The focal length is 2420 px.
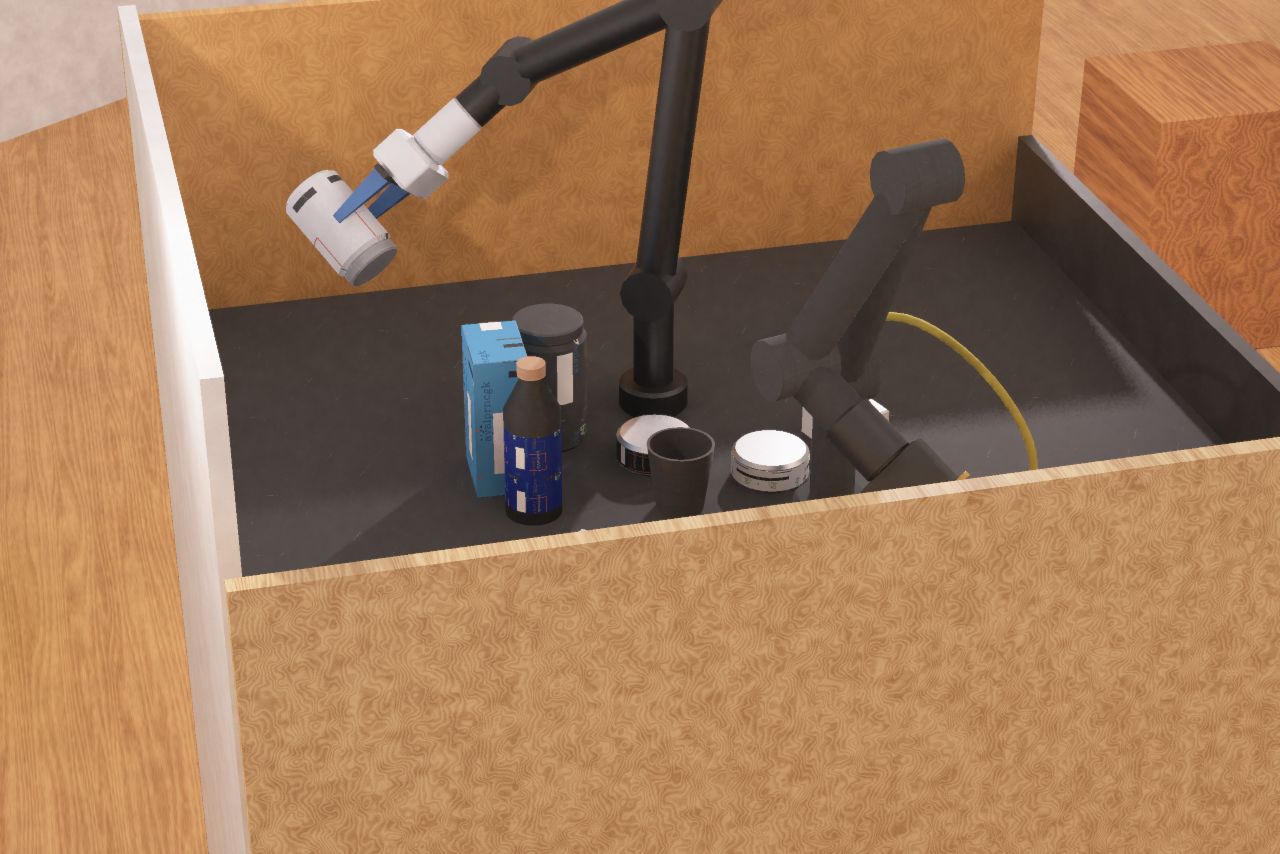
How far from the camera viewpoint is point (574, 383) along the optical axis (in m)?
2.67

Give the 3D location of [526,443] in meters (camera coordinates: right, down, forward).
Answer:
(-0.118, 0.017, 2.523)

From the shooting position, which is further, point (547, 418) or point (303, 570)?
point (547, 418)

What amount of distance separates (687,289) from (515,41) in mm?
445

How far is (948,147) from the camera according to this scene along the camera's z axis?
225.6 centimetres

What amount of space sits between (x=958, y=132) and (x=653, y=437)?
0.82 metres

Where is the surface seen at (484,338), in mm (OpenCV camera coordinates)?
(-166, -95, 2590)

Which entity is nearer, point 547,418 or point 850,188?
point 547,418

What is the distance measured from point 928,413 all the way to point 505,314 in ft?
1.83

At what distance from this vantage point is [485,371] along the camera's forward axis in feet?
8.35

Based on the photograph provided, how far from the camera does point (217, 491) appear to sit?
207.6 cm

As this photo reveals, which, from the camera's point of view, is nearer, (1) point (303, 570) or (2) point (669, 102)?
(1) point (303, 570)

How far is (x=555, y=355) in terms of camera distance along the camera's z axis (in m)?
2.64

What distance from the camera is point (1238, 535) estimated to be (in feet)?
7.42

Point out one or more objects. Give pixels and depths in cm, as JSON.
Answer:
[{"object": "can", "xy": [770, 461], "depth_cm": 262.2}, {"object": "jar", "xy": [345, 239], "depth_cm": 276.0}]

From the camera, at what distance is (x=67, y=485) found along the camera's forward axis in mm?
4349

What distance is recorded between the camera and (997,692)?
2.28 m

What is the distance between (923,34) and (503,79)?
2.080ft
